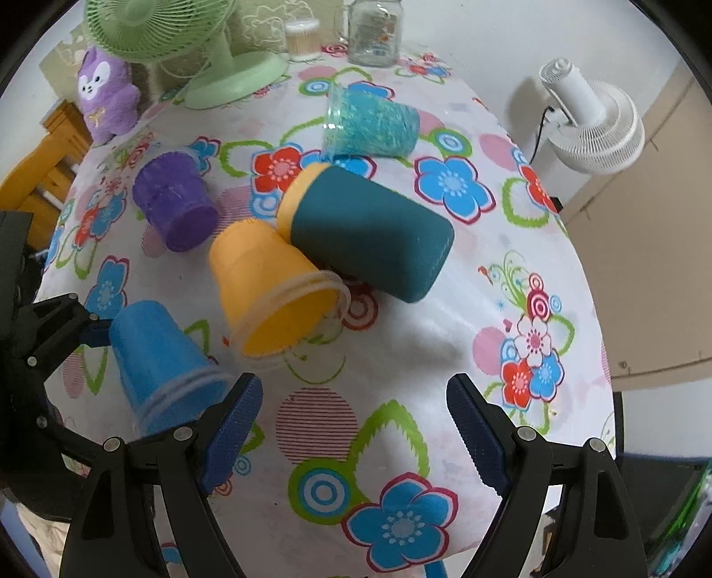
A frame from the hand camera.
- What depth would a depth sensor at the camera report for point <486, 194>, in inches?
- 9.0 in
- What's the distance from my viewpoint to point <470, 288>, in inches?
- 8.0 in
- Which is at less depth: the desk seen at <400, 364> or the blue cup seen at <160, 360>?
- The blue cup
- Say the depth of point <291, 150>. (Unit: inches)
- 9.6 in
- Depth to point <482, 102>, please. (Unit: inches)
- 11.1 in
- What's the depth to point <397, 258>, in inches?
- 6.2 in
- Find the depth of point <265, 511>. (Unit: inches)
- 6.1 in
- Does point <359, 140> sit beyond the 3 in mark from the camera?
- Yes
